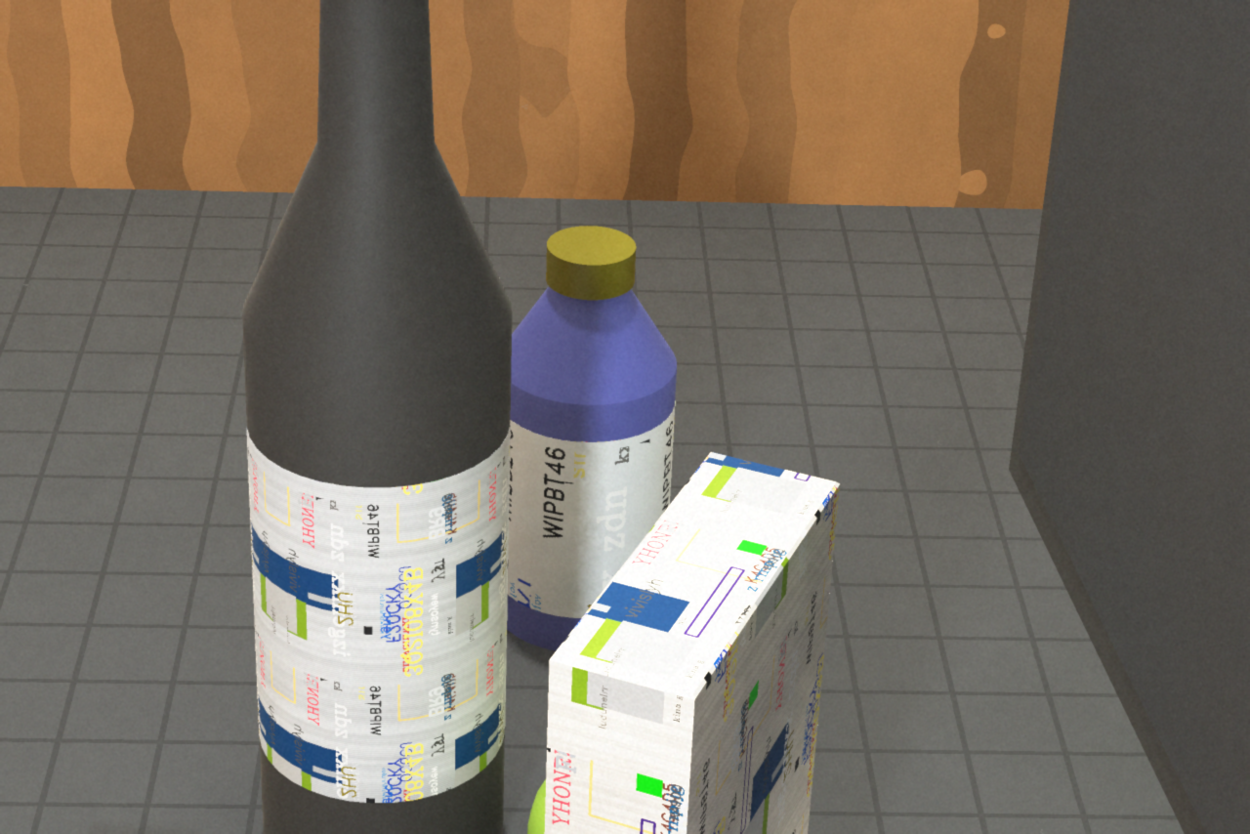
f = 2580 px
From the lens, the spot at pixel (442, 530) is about 73 cm away.
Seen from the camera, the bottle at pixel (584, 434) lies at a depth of 87 cm.
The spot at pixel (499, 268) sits 117 cm from the camera.
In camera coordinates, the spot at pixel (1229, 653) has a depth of 60 cm.
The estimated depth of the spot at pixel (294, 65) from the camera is 120 cm.
